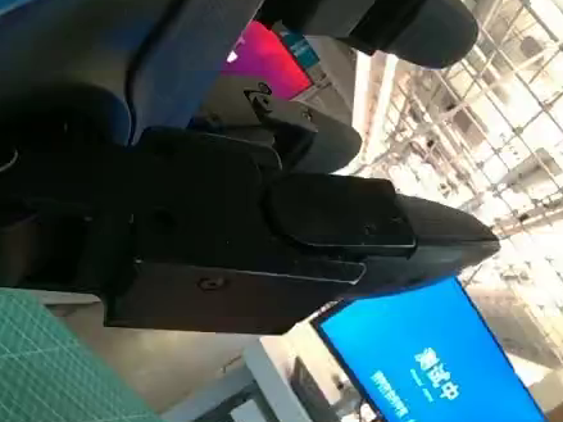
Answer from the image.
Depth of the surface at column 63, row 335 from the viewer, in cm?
46.3 cm

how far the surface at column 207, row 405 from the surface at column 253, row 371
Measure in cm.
18.0 cm

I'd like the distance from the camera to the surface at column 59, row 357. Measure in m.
0.436 m

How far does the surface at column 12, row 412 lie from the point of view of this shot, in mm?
345 mm

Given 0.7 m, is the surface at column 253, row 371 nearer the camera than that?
No

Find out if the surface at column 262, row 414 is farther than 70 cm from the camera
Yes

